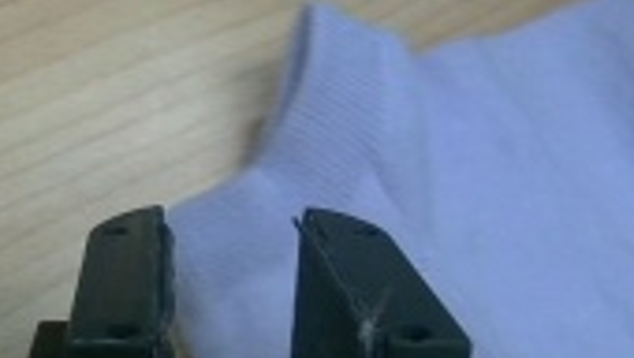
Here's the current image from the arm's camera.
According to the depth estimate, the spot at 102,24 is 0.163 metres from the camera.
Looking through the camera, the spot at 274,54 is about 0.175 metres away.
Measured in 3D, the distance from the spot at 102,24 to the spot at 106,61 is 0.010 metres.
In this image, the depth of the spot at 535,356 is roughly 0.154 metres.
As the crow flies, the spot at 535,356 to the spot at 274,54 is 0.079 metres.
